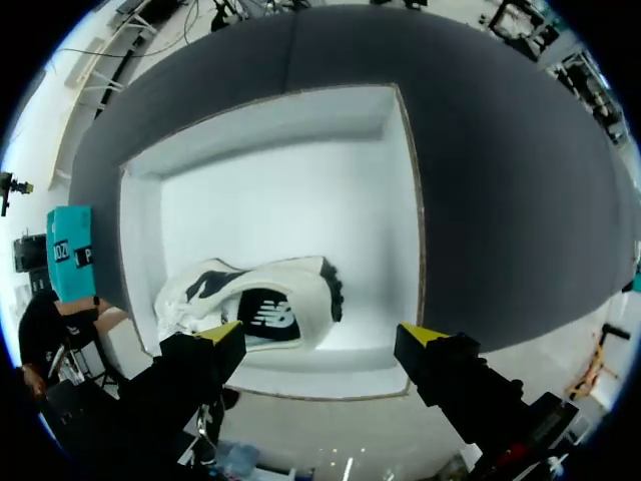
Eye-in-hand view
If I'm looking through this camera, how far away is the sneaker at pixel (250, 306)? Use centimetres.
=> 22.8 centimetres
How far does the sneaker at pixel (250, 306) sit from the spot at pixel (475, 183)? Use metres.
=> 0.332 metres
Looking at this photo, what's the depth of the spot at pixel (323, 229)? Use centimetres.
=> 25.9 centimetres
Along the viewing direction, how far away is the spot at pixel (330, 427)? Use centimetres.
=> 28.3 centimetres
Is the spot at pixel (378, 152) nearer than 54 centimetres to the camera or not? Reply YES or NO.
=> YES
